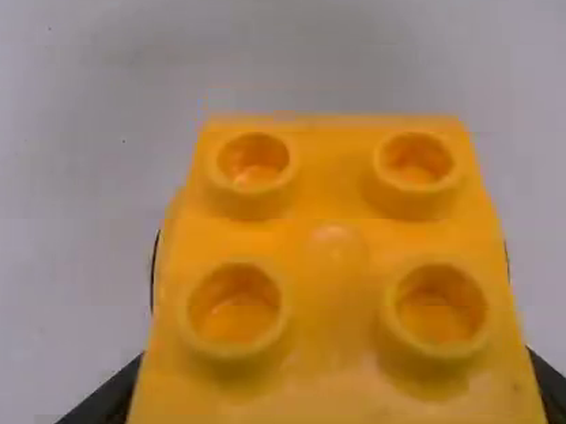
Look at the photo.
The three-part move needed to put the fingertips on the yellow block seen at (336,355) is 0.000 m right, 0.029 m up and 0.025 m back.
